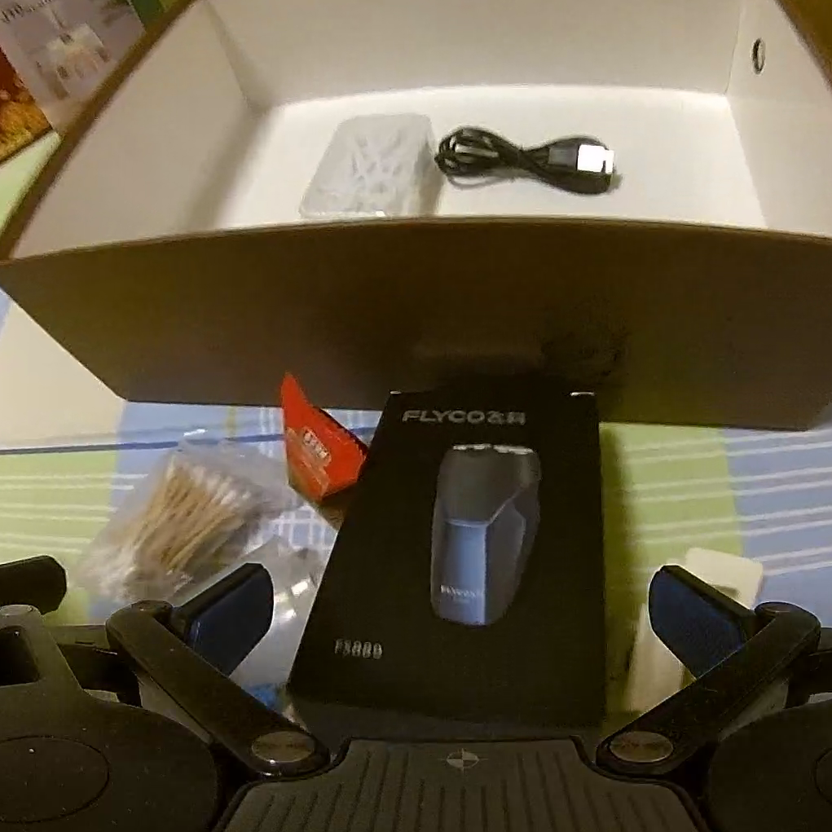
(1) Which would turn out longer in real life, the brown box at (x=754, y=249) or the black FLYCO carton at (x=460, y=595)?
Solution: the brown box
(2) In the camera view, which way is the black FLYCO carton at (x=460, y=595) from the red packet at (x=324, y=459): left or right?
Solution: right
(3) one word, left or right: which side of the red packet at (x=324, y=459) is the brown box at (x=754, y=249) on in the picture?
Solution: right
